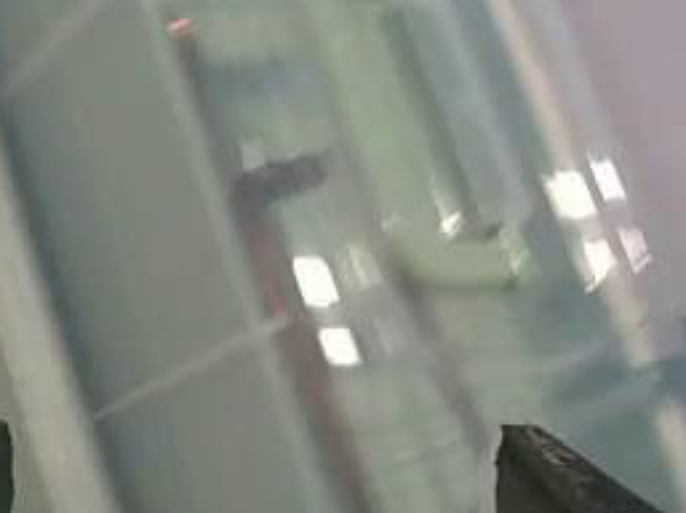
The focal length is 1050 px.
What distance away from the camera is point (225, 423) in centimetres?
27.4

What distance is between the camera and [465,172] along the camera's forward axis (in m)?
0.333

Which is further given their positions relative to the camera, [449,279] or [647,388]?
[647,388]

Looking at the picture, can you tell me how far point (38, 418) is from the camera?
0.309m

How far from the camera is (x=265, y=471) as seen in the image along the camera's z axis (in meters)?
0.266

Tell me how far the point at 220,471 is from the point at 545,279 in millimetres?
128

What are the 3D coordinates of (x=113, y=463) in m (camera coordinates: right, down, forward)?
(-0.068, 0.061, 0.305)

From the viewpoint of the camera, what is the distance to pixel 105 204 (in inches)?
11.83

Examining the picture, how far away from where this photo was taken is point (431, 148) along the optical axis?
12.87 inches

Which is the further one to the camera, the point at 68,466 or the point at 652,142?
the point at 652,142

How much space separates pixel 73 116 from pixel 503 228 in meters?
0.137

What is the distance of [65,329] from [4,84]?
0.079 m

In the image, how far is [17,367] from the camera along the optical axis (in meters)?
0.312

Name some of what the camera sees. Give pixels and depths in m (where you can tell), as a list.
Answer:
- lid handle (404, 134)
- toolbox (124, 346): 0.298 m

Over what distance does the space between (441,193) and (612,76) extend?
545mm

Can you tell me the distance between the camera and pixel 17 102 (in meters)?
0.325

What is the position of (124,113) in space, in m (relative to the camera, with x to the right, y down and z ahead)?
(-0.062, -0.040, 0.296)

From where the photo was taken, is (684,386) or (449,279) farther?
(684,386)
